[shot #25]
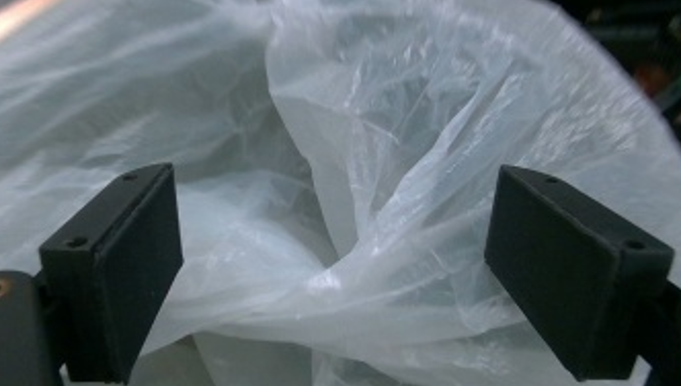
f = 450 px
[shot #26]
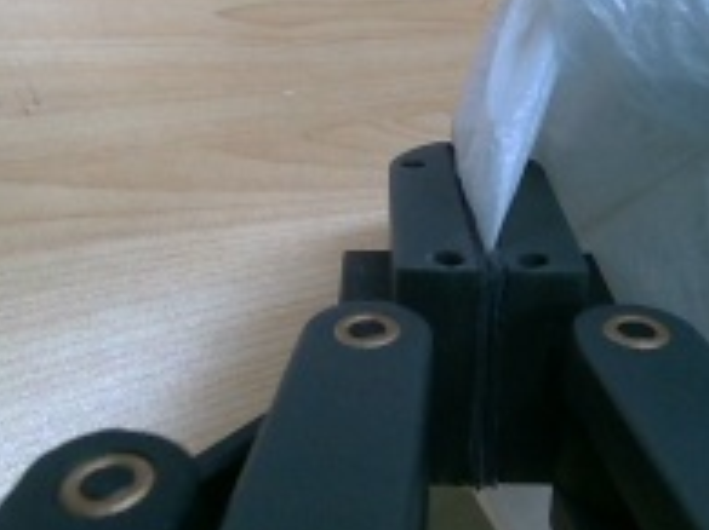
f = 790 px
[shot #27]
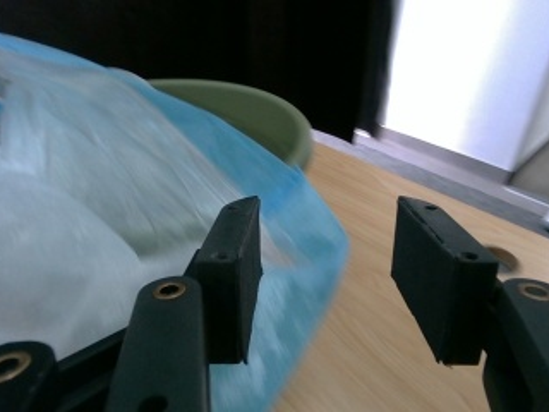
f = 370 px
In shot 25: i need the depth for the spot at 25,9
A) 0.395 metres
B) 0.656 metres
A
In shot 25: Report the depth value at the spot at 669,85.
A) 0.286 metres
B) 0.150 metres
A
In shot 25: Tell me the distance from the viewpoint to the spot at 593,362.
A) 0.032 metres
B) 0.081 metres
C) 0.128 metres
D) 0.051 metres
B
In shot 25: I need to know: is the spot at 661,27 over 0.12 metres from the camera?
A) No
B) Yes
B
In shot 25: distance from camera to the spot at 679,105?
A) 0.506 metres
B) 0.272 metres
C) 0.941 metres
B
